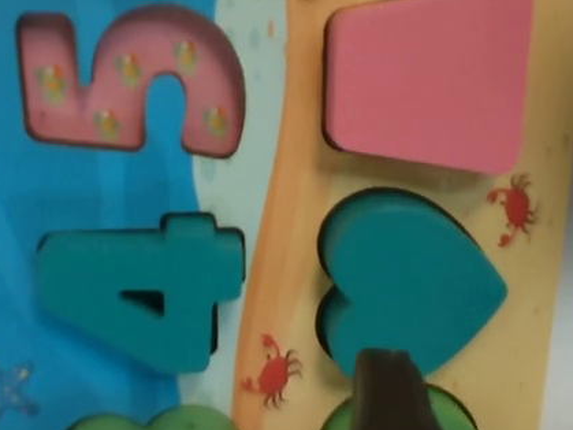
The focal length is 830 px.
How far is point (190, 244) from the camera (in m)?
0.154
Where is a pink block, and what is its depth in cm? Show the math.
Location: (431, 77)
Endpoints: (324, 61), (527, 78)
Span in pixels = sqrt((527 - 324)**2 + (78 - 61)**2) = 204 px
Real span ~ 3.6 cm
Depth = focal length * real span / span in pixels = 830 * 3.6 / 204 = 14.6 cm
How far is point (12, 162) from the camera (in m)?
0.155
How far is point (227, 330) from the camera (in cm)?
16.8
